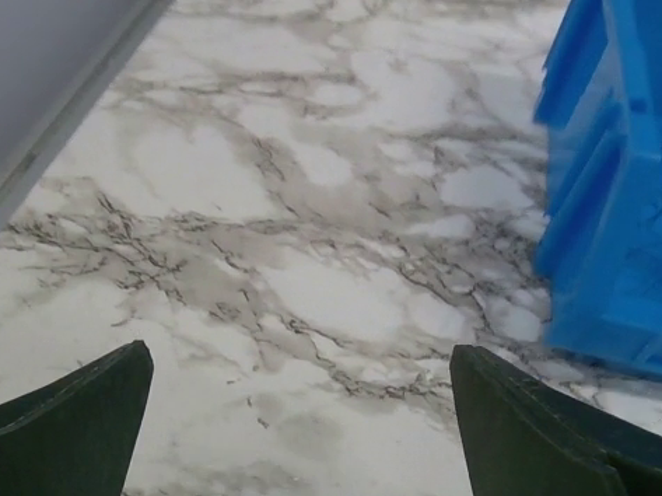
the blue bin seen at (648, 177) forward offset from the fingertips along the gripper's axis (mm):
84
